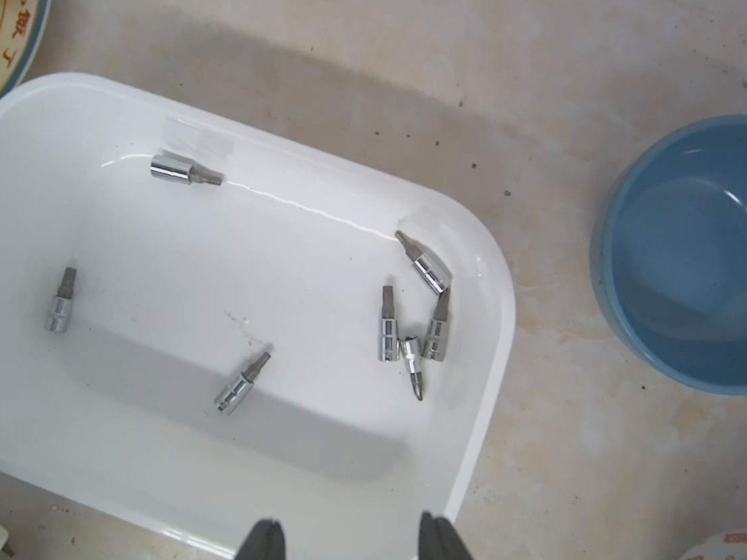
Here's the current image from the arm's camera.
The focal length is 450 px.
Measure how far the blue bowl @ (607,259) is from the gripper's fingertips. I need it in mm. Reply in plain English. Something like 166 mm.
